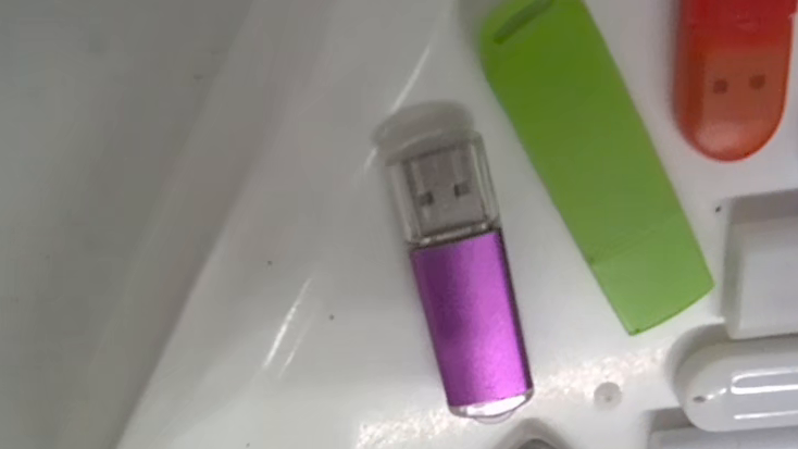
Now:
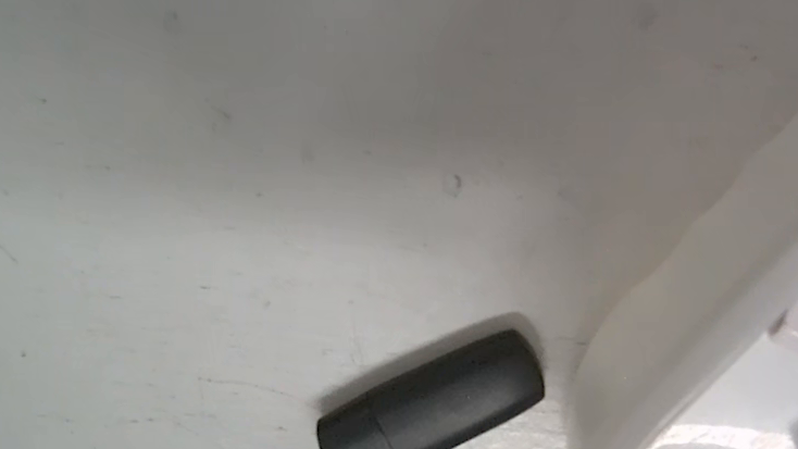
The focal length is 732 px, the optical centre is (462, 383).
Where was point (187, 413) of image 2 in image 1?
out of view
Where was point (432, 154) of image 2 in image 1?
out of view
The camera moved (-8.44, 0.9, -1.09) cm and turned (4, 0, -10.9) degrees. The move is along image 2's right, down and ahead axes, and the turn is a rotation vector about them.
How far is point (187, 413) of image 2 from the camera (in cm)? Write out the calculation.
Match in image 1: out of view, so can't triangulate
Estimated depth ≈ 17.0 cm
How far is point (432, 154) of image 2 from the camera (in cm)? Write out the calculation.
Match in image 1: out of view, so can't triangulate
Estimated depth ≈ 14.6 cm
